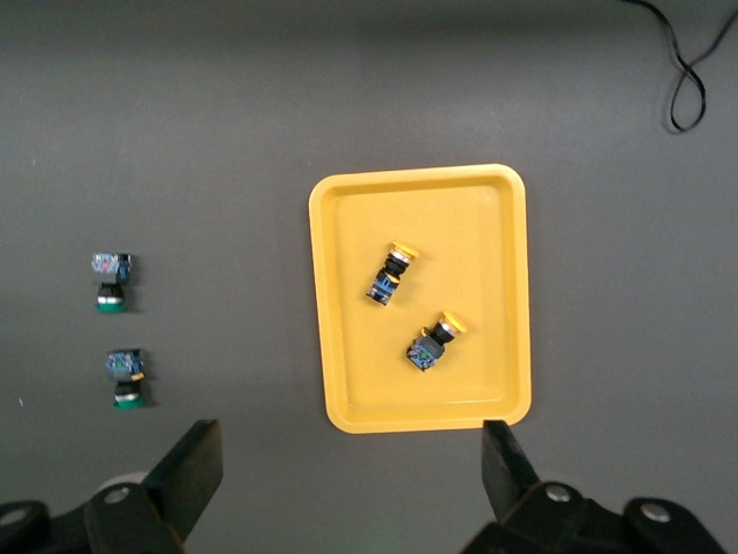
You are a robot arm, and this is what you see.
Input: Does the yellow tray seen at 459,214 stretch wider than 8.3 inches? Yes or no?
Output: Yes.
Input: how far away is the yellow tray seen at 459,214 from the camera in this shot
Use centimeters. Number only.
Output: 57.6
